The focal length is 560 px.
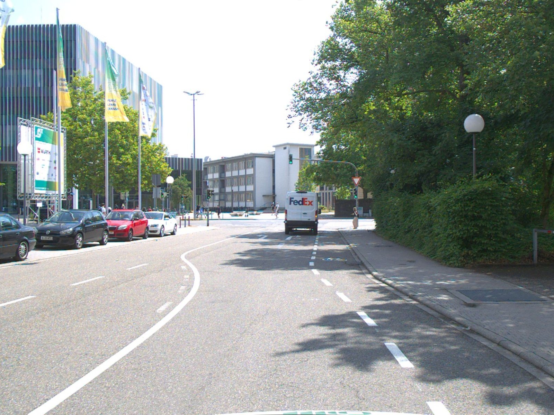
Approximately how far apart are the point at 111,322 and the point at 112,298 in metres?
2.15

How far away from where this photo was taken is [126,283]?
1161 cm

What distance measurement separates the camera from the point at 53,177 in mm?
28068

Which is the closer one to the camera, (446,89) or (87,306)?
(87,306)

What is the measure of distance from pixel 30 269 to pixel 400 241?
15.4 meters

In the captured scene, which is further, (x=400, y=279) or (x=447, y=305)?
(x=400, y=279)

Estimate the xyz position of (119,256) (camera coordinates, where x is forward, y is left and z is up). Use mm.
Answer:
(18765, 5200, -1555)

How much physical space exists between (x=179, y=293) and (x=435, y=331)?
490 centimetres

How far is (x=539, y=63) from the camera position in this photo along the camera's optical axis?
37.7ft

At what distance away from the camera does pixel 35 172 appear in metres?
26.1

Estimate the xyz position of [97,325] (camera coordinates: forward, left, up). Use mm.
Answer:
(7403, 2336, -1471)

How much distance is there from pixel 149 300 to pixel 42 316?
175cm

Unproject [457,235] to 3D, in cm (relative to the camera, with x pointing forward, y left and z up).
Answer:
(1433, -469, -69)

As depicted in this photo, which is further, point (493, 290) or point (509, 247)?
point (509, 247)

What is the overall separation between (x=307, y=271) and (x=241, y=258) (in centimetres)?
412

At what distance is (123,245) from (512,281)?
18.3 metres

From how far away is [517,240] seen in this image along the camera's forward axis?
15311 millimetres

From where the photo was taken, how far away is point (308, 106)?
39163 mm

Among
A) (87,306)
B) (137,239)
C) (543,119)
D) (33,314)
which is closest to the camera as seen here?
(33,314)

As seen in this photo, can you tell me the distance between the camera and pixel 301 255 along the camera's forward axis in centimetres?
1870

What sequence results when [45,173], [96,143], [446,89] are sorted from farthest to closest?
[96,143] → [45,173] → [446,89]

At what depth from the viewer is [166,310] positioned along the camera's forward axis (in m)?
8.43

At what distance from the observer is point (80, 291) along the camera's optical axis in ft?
34.1
